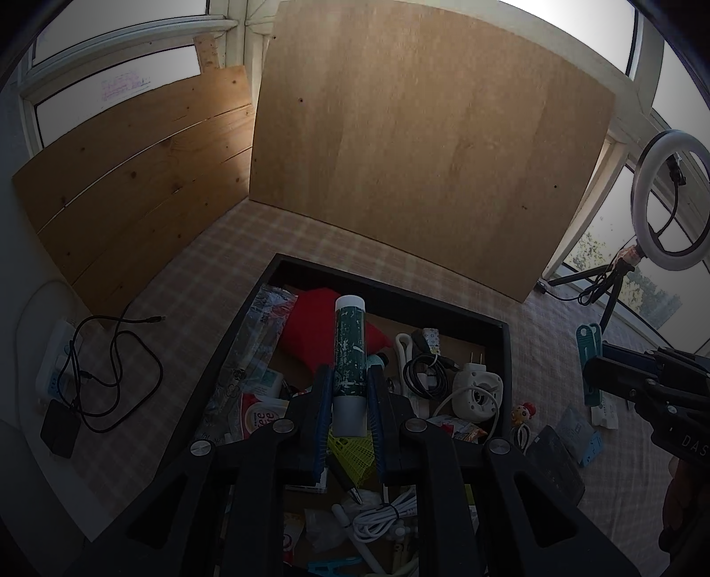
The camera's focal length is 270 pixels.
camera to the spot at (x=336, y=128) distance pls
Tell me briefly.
355mm, roughly.
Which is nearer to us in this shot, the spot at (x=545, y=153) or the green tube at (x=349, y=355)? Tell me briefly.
The green tube at (x=349, y=355).
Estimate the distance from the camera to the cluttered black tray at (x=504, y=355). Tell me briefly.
About 285mm from the camera.
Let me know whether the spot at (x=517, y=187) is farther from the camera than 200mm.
yes
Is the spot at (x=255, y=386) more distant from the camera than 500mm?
no
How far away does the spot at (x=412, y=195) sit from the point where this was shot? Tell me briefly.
Roughly 379mm from the viewpoint.
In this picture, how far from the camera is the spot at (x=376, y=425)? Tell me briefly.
Roughly 82mm.
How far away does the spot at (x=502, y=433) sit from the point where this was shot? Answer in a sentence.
It's roughly 225mm from the lens.
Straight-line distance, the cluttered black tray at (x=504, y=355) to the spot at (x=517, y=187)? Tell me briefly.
235mm
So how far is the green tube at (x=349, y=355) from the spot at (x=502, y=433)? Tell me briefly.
220mm or so.
